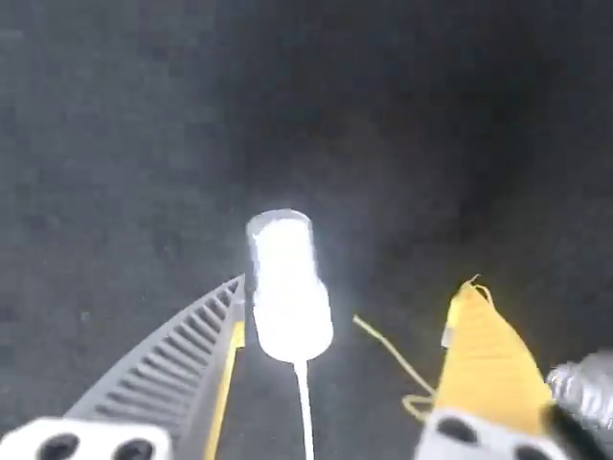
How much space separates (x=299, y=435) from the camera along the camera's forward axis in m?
0.19

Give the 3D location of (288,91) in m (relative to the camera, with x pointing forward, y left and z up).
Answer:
(0.108, 0.002, 0.033)

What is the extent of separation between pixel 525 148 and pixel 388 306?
6.6 cm

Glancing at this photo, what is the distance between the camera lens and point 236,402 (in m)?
0.18

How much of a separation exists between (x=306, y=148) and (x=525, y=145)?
0.06 metres

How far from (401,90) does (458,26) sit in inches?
0.73

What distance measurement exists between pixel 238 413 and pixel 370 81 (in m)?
0.14

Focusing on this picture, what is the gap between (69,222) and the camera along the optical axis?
0.414 feet

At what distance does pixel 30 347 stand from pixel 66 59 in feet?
0.34

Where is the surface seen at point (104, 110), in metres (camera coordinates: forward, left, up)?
(0.108, 0.048, 0.028)

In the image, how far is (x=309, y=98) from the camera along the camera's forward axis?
4.31 inches

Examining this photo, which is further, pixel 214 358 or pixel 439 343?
pixel 439 343

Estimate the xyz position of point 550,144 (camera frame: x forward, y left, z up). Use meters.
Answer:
(0.120, -0.070, 0.022)

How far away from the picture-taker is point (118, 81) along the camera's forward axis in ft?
0.34

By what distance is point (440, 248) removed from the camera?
13.7cm

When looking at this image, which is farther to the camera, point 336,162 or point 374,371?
point 374,371

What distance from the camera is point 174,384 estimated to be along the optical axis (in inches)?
3.59

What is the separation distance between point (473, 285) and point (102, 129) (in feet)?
0.41

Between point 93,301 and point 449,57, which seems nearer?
point 449,57

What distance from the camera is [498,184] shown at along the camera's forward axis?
12.5 cm

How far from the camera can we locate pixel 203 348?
10.3 cm
